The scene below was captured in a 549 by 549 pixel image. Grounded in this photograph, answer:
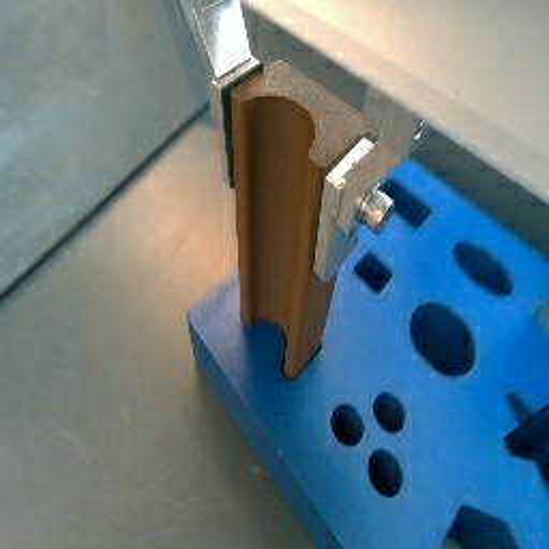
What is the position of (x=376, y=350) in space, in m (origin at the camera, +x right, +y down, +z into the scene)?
(0.067, 0.036, 0.208)

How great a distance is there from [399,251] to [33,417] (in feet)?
0.896

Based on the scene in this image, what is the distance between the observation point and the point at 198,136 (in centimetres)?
38.8

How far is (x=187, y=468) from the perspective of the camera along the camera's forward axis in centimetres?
21.6

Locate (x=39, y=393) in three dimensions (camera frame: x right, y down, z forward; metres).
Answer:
(-0.161, 0.063, 0.234)

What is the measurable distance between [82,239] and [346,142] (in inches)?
10.93

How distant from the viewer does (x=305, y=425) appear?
183mm

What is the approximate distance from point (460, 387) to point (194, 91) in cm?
36.4

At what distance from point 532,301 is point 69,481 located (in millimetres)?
323

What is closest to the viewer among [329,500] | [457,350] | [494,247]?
[329,500]

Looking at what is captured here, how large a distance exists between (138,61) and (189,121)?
7.1 centimetres

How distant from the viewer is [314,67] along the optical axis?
365 millimetres

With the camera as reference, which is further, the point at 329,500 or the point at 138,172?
the point at 138,172

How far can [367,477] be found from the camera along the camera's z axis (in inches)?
6.77

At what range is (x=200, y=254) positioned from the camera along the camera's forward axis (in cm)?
30.3

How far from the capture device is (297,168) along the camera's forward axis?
12.8 cm

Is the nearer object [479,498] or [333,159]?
[333,159]

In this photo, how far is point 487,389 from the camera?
0.653 feet

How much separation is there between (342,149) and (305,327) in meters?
0.077

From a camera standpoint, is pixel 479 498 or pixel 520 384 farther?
pixel 520 384

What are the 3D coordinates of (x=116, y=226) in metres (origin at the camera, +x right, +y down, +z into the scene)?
(-0.143, -0.034, 0.314)

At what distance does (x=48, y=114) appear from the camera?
0.301 m

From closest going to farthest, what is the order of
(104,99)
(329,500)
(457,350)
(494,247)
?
1. (329,500)
2. (457,350)
3. (494,247)
4. (104,99)
